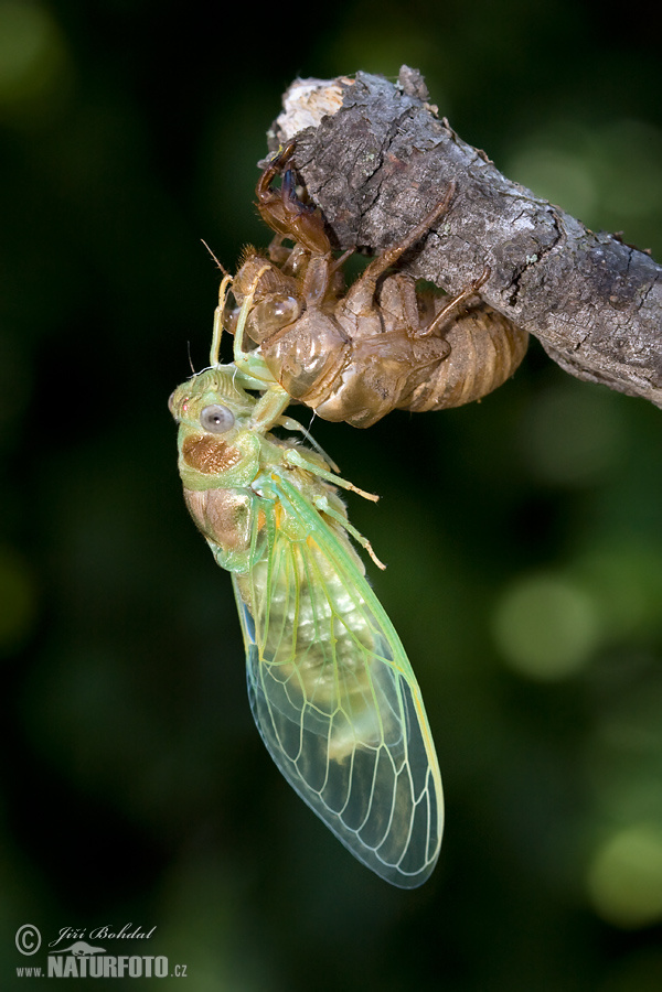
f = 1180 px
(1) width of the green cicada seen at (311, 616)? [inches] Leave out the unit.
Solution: 0.5
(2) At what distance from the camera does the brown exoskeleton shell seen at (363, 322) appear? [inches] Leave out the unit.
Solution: 4.0
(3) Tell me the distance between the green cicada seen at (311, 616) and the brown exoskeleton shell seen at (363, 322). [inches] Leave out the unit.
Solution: 1.2
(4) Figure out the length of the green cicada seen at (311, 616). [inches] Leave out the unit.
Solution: 2.4
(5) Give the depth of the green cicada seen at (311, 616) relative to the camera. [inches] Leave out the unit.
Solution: 4.5
